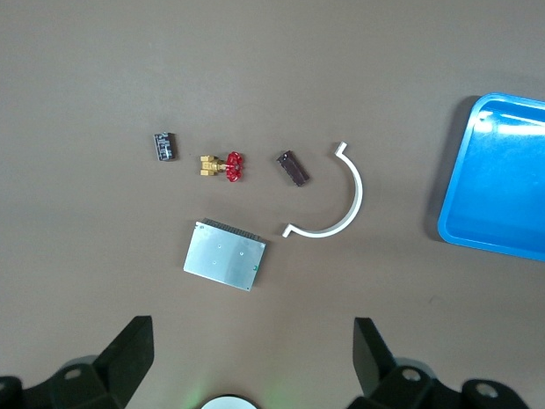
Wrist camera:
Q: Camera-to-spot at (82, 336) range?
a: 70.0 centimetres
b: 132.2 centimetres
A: a
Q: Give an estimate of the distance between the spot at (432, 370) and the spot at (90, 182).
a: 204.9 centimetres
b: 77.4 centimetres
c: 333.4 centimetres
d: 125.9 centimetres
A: b
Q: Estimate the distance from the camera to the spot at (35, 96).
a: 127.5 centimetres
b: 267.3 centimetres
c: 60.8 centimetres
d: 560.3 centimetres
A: c
